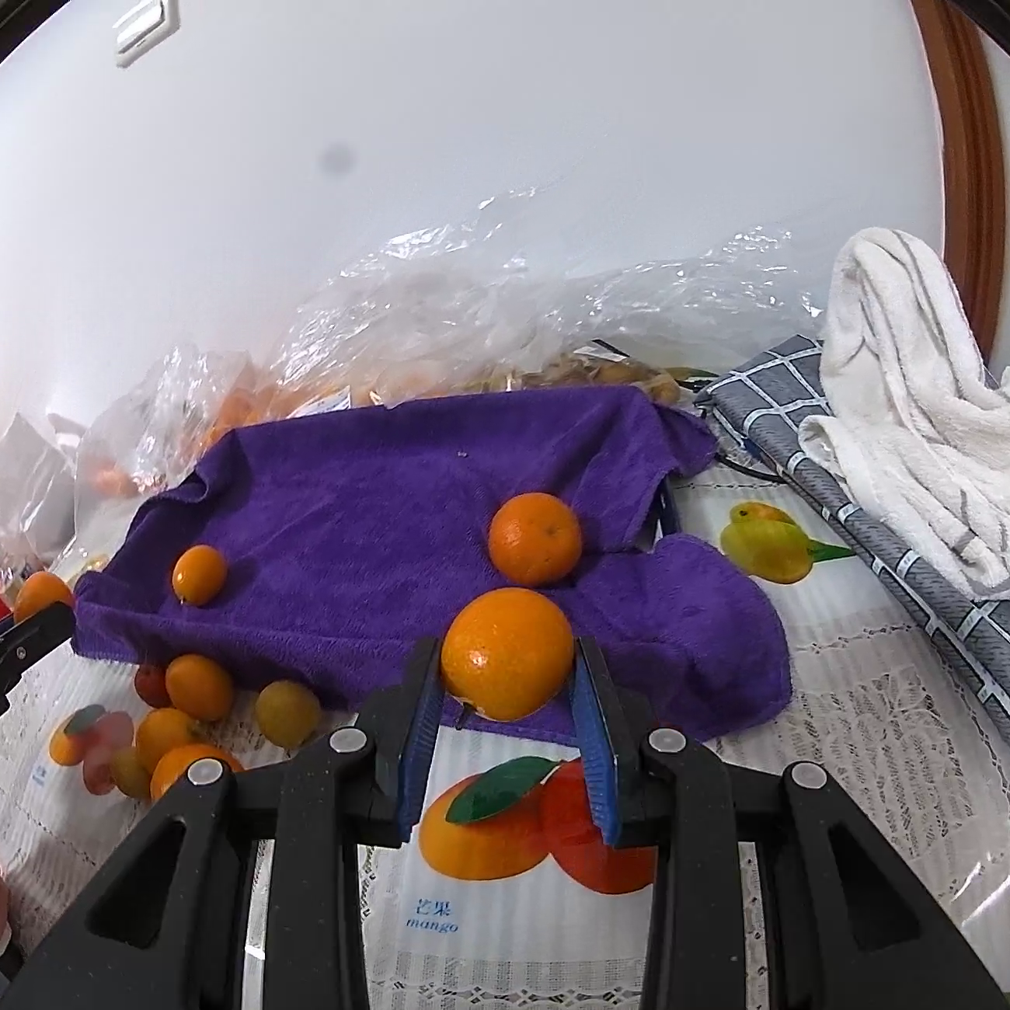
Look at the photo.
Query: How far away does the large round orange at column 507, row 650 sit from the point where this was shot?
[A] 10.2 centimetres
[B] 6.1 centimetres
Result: A
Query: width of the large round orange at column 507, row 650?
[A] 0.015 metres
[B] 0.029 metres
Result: B
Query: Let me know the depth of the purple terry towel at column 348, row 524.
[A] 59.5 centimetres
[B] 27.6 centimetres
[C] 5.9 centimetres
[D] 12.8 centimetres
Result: B
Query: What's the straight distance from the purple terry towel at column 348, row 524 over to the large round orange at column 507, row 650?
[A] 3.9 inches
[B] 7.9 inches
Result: B
